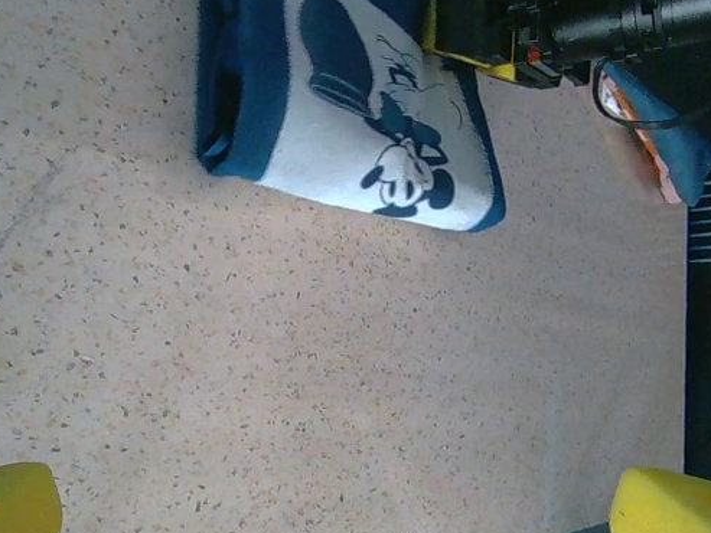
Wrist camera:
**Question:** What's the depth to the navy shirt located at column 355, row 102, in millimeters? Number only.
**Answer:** 306

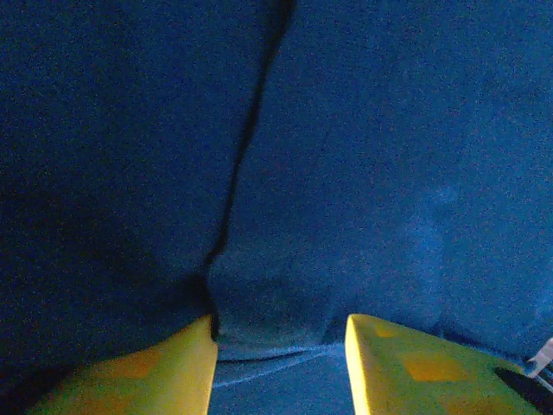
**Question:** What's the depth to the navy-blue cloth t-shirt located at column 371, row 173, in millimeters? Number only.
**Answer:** 92

